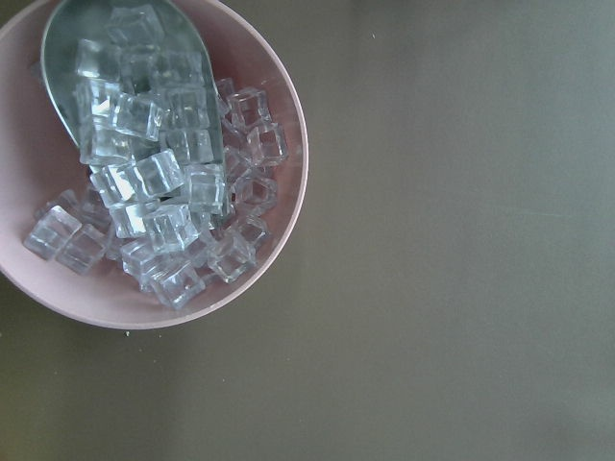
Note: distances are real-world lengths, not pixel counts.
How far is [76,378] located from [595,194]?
17.52 inches

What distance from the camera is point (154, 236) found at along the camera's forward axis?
0.26 m

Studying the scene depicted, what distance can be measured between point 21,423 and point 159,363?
119 millimetres

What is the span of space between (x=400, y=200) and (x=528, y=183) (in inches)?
4.21

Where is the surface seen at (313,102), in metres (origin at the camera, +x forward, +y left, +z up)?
(0.351, -0.004, 0.100)

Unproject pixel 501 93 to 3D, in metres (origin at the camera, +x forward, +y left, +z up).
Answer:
(0.358, -0.155, 0.109)

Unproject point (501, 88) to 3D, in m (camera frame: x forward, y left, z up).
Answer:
(0.358, -0.155, 0.113)

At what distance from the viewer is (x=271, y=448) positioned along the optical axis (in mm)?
361

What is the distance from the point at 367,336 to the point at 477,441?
129mm

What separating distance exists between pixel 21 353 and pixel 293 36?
32.9 cm

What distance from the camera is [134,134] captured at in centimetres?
25.7

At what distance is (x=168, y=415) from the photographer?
356 millimetres

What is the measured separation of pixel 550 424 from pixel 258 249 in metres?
0.29

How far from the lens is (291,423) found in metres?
0.36

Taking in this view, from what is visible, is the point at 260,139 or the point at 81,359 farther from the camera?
the point at 81,359

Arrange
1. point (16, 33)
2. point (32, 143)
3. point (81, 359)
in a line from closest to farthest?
point (16, 33)
point (32, 143)
point (81, 359)

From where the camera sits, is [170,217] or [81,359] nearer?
[170,217]

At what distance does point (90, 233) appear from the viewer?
0.958ft

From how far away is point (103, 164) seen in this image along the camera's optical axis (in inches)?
10.27

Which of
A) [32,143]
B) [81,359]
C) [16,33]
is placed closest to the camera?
[16,33]

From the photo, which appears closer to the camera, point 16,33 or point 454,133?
point 16,33

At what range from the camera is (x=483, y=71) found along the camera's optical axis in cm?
35.7

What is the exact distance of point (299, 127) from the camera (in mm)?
257
